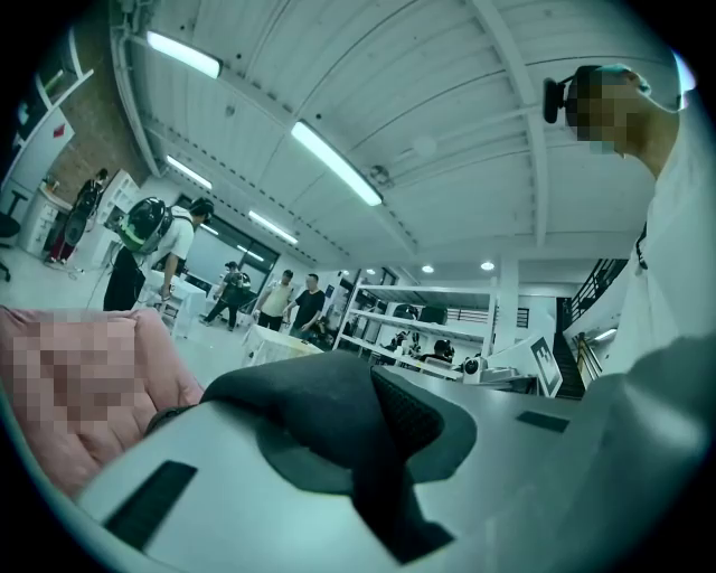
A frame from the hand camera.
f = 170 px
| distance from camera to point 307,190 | 2.62m. |
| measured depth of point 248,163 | 2.28m. |
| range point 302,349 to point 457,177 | 2.34m. |
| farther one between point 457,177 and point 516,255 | Point 516,255. |
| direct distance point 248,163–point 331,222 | 1.91m. |
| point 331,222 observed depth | 3.31m. |
